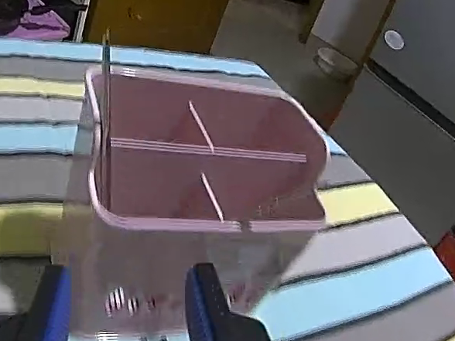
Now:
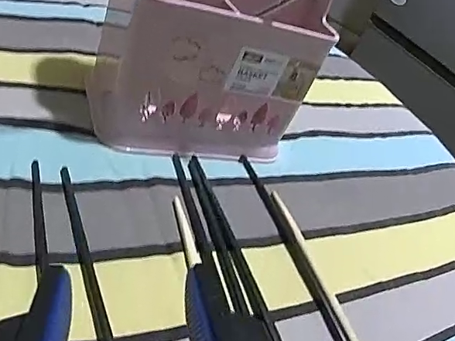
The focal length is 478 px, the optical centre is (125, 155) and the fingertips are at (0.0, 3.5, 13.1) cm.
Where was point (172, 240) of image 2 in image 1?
out of view
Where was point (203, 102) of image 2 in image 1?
[174, 293]
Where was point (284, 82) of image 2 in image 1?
[264, 266]
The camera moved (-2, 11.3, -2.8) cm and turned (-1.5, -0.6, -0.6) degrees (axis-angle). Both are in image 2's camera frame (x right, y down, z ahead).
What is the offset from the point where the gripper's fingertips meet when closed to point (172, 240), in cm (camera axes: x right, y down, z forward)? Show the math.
In image 1: out of view, so can't triangulate
Depth by eye ≈ 27.0 cm
Right of the camera = (x − centre x) × depth ÷ focal length = (172 − 125) × 27.0 ÷ 478 = 2.7 cm
Down from the camera = (y − centre y) × depth ÷ focal length = (240 − 155) × 27.0 ÷ 478 = 4.8 cm
From the fingertips = (right, down, depth) − fingertips = (2.7, 4.8, 27.0) − (0.0, 3.5, 13.1) = (2.7, 1.3, 13.9) cm
Is that point where the fingertips would close? no
